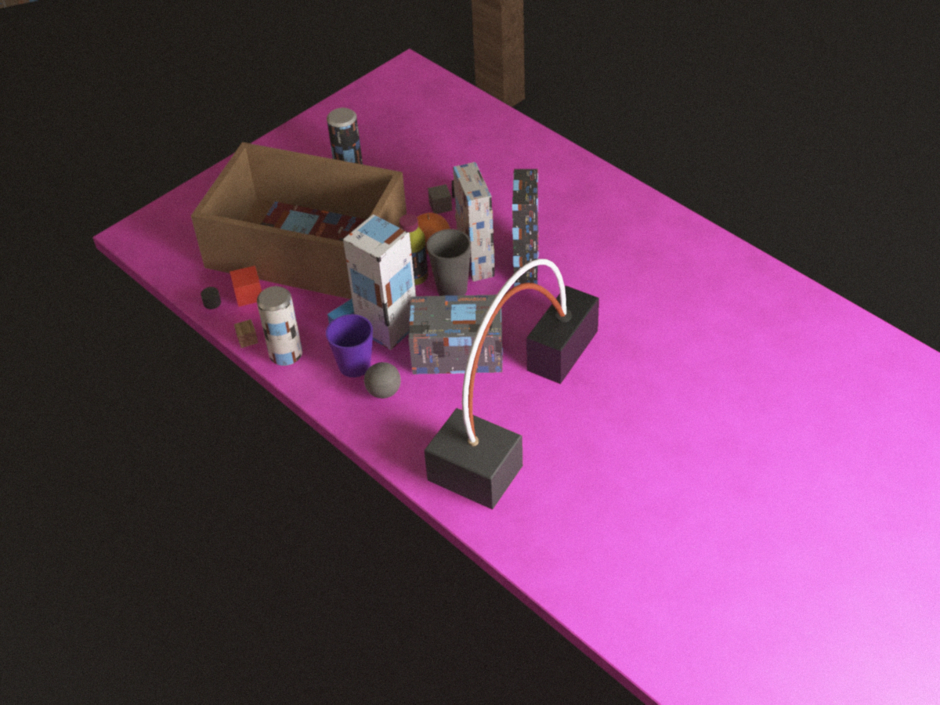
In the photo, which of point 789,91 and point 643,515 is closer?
point 643,515

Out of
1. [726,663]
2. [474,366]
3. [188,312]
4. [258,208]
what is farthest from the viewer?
[258,208]

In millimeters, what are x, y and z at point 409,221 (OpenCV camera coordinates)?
(-99, -213, 2150)

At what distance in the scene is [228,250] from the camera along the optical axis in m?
2.22

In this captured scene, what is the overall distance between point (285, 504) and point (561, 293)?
1.15m

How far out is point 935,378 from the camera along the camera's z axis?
80.30 inches

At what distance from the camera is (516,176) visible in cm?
212.5

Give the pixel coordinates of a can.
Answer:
(280, 325)

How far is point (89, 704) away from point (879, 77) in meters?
2.78

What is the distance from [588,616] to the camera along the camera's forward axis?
5.853ft

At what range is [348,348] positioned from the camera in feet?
6.65

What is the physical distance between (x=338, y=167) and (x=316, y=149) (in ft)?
0.78

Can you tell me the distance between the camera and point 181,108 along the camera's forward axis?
3.94 metres

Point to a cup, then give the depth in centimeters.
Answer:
(450, 261), 212.0 centimeters

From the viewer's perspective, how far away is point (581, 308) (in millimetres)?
2062

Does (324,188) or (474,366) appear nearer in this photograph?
(474,366)

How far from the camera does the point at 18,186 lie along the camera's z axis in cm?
372.8

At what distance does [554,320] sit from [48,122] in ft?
7.92

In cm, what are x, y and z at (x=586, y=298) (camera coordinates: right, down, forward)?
(18.3, -8.4, 207.5)
